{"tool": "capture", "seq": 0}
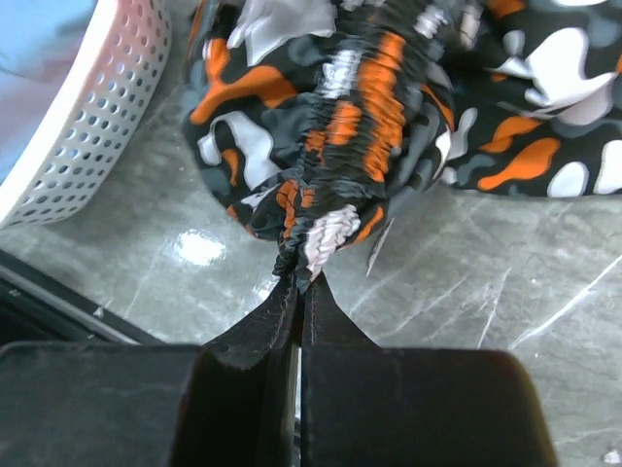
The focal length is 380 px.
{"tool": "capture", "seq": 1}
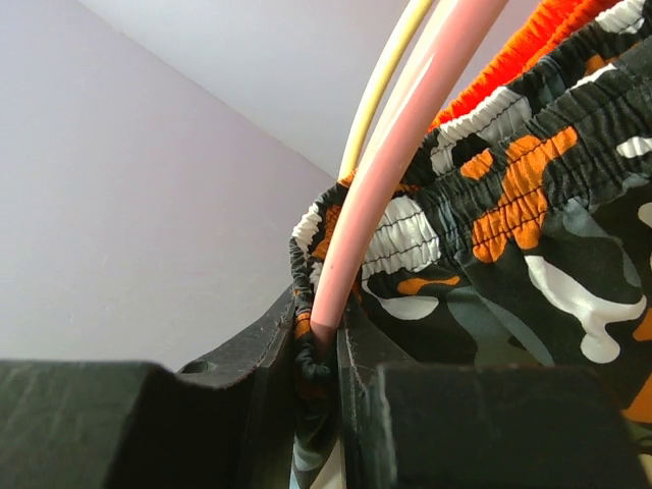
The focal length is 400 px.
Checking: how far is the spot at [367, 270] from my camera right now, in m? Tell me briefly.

That's 0.139 metres.

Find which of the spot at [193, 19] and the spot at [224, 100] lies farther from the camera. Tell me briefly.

The spot at [224, 100] is deeper.

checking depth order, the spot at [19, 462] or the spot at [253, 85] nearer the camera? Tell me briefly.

The spot at [19, 462], by the look of it.

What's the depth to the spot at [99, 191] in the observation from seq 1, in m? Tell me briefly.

About 0.657 metres.

